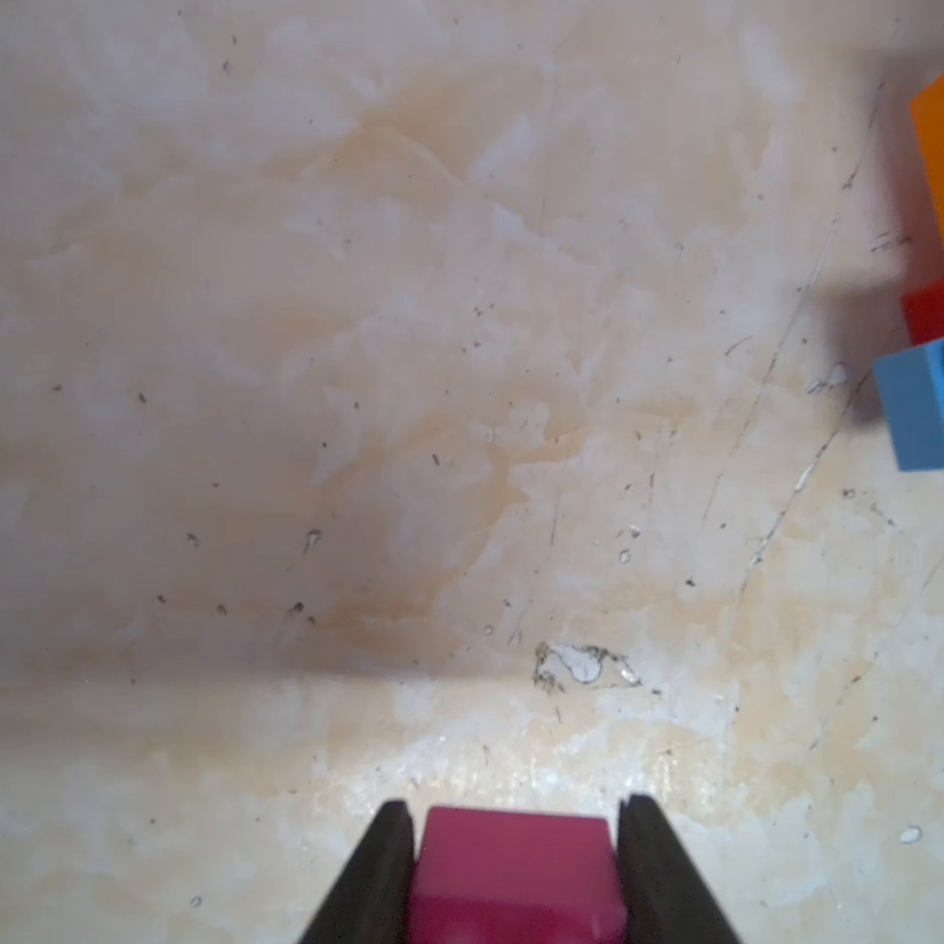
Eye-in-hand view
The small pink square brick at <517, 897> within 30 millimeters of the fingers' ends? yes
